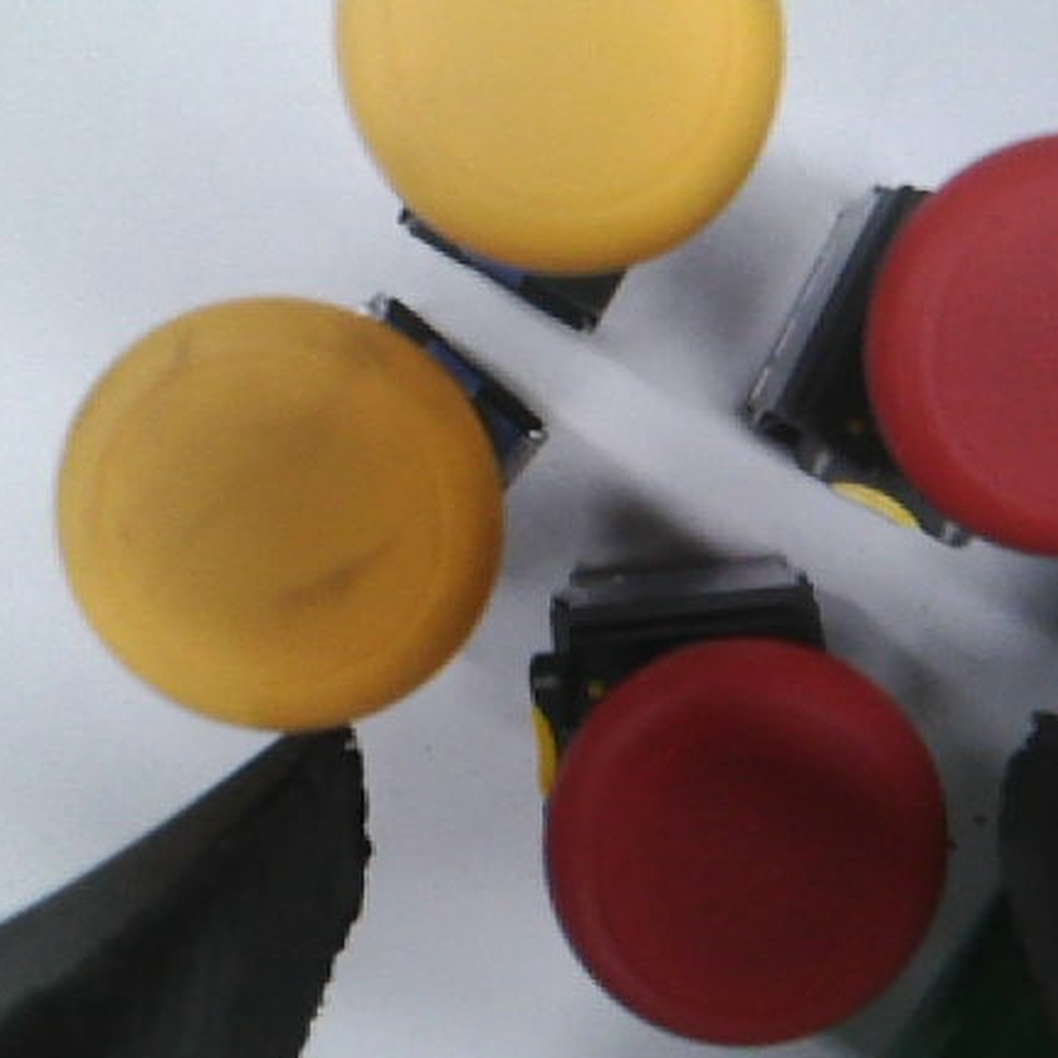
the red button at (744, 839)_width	0.037 m
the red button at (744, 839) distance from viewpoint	0.110 m
